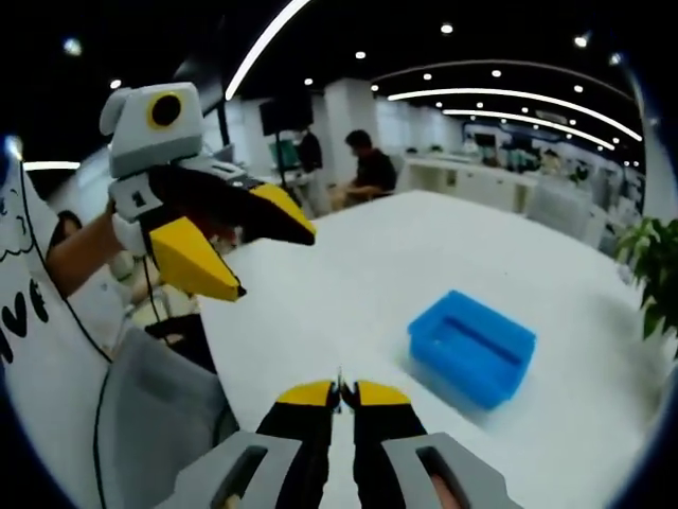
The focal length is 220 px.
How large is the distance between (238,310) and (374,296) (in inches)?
11.11

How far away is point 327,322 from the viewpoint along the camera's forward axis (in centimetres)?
38.5

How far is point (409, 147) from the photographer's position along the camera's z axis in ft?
15.577

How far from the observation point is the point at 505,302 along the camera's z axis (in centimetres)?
36.0

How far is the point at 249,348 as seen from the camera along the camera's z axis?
1.128 ft

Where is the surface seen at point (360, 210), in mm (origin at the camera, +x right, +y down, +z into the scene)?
(79, -244, 906)

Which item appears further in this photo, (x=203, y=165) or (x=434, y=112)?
(x=434, y=112)

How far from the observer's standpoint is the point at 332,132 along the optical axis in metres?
3.619

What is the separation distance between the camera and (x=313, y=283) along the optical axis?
19.41 inches

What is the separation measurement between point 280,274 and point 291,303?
13.0cm

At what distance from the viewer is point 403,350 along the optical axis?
12.43 inches

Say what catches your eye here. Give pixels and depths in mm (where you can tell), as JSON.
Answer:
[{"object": "blue container", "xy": [471, 344], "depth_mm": 296}, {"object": "tweezers", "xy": [341, 383]}, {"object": "white table", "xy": [424, 239], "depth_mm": 625}]

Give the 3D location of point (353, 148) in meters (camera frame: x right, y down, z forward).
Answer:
(0.106, -1.087, 1.819)

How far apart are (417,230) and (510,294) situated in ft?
1.206

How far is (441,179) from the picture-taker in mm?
3248

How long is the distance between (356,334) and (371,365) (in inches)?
2.60

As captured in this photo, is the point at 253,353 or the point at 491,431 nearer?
the point at 491,431

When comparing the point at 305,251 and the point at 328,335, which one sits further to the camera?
the point at 305,251
